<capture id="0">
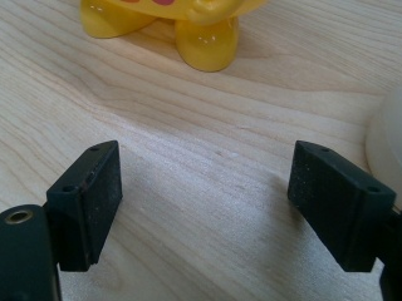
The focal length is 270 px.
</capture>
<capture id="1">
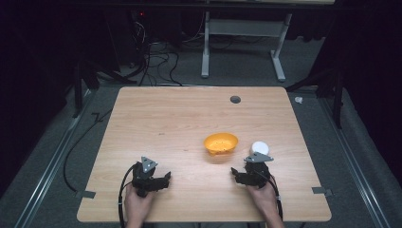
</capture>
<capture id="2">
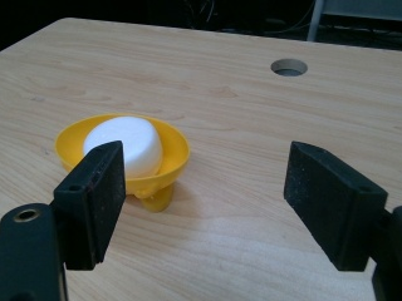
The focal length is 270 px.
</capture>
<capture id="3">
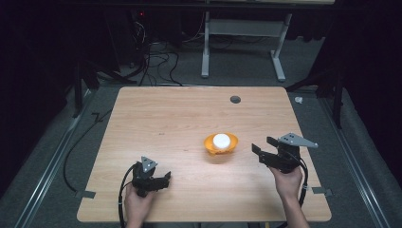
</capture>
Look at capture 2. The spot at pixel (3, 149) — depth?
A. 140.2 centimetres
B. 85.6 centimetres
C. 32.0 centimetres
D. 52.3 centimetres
C
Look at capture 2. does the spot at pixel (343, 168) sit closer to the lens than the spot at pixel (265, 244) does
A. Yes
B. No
A
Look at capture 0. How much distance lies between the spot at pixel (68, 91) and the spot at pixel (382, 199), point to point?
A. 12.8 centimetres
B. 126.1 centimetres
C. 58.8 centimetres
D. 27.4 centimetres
A
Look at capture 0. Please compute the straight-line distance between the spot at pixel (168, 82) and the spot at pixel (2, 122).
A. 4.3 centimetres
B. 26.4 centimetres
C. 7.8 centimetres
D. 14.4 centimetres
C
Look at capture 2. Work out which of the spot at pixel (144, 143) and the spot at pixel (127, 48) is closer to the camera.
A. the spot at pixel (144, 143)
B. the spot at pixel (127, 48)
A
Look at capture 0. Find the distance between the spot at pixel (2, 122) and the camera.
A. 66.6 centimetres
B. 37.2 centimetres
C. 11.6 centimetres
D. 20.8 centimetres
C
